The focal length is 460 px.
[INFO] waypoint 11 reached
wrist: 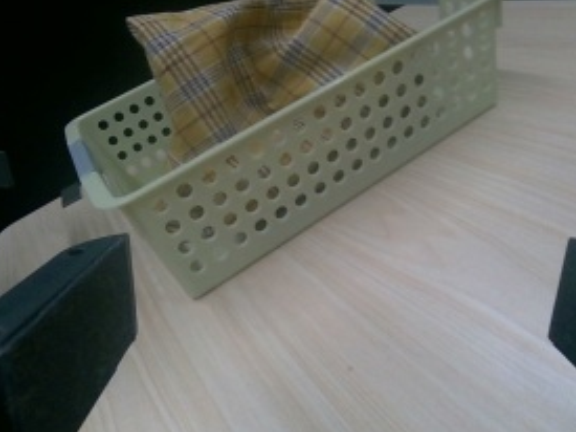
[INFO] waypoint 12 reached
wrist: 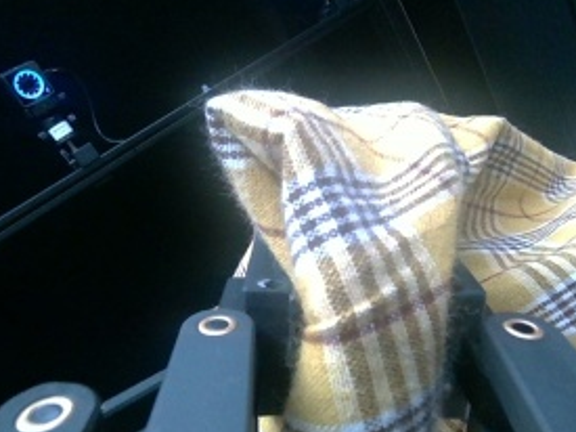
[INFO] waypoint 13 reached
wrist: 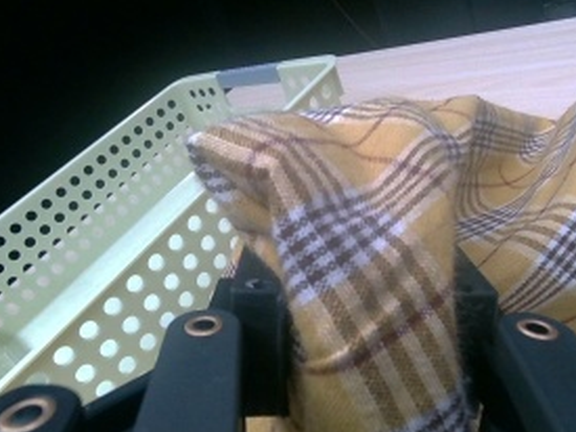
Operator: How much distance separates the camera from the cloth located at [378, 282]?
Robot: 6.7 cm
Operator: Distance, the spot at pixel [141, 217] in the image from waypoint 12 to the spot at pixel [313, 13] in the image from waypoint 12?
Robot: 75.0 cm
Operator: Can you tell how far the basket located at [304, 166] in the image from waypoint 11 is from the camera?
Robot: 27.7 cm
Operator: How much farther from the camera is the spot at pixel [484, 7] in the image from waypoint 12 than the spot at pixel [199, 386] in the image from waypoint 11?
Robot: 106.9 cm
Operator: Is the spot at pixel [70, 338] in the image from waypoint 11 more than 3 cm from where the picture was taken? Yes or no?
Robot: yes
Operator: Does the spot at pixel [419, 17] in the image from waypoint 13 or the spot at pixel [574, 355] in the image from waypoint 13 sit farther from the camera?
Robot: the spot at pixel [419, 17] in the image from waypoint 13
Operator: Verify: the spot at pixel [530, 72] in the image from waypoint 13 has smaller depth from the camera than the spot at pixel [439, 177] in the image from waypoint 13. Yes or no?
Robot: no
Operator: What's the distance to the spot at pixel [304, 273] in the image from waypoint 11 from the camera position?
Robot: 26.7 cm
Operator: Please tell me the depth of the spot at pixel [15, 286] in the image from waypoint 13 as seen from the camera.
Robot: 37.1 cm
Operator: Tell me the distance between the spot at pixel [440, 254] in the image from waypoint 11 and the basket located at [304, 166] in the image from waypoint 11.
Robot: 9.5 cm
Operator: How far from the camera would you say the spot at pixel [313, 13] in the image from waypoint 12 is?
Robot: 128.6 cm
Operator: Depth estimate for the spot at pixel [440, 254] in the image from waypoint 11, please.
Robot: 24.1 cm
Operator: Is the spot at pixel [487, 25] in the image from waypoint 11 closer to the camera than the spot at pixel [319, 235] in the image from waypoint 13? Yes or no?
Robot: no
